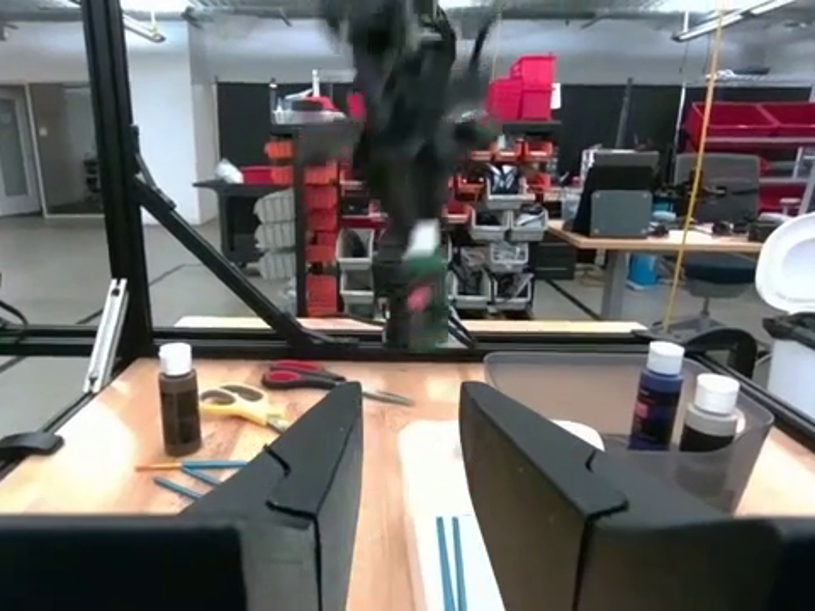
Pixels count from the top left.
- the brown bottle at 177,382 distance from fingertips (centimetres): 40.9
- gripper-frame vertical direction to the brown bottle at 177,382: down
